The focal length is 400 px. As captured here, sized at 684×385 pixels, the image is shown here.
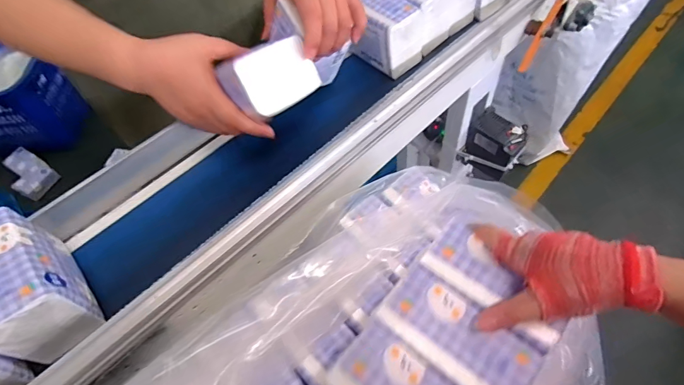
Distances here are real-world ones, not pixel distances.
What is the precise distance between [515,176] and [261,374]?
1441mm

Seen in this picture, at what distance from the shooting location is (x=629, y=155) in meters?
1.827

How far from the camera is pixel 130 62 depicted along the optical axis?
1.414ft

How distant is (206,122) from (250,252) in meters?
0.155

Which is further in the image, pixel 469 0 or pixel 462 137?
pixel 462 137

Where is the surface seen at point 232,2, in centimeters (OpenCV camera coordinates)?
(-17.1, -30.2, 64.0)

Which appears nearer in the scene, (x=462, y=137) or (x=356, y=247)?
(x=356, y=247)

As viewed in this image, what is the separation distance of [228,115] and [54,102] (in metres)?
1.535

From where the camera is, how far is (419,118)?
0.621m

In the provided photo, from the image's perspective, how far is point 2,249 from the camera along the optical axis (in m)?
0.378

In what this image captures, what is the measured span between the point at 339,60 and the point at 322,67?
2.6 cm

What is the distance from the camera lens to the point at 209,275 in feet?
1.488

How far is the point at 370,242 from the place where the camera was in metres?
0.438

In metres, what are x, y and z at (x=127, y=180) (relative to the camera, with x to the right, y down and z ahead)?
(-0.260, -0.015, 0.510)

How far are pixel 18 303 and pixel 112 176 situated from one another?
0.610ft

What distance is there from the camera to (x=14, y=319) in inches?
13.83

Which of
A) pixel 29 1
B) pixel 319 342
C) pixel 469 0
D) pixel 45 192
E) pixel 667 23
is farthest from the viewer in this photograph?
pixel 667 23

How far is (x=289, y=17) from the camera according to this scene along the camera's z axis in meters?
0.445

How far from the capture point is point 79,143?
1711 mm

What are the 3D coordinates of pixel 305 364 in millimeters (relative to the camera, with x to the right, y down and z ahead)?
(-33, 163, 388)

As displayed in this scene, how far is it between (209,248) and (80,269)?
0.138 meters

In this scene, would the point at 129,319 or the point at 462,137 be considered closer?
the point at 129,319

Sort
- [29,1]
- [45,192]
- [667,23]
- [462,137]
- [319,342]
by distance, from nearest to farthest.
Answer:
[319,342], [29,1], [462,137], [45,192], [667,23]
